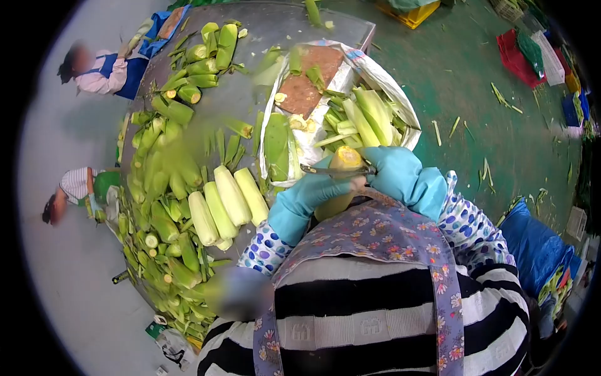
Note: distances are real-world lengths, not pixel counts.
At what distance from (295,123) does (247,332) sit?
481mm

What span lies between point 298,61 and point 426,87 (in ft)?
4.168

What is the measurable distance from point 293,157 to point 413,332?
50.6cm

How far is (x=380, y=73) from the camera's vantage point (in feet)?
1.566

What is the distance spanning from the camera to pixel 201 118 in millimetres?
638

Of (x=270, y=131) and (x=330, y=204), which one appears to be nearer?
(x=330, y=204)

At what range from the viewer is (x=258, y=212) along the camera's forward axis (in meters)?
0.567

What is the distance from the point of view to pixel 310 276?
18.0 cm

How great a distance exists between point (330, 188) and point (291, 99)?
0.304 meters

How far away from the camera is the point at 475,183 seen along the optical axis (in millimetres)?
1190

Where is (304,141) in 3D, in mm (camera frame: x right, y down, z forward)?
(-19, -132, 545)

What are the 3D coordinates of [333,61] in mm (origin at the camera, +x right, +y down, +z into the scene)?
(62, -355, 458)

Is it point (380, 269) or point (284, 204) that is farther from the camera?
point (284, 204)

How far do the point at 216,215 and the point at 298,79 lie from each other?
1.536 ft

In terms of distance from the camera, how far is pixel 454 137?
118.6cm

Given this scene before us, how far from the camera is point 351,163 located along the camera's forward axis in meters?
0.321

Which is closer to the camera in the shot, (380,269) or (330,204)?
(380,269)

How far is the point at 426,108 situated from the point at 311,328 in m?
1.567

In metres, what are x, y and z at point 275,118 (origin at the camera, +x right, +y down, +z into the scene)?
(-0.100, -0.191, 0.500)

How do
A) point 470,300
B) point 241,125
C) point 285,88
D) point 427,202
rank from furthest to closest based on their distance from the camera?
1. point 241,125
2. point 285,88
3. point 427,202
4. point 470,300

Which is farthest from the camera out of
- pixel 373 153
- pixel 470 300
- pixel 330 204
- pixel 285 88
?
pixel 285 88

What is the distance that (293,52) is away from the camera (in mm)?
452

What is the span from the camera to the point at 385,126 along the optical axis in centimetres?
52.8
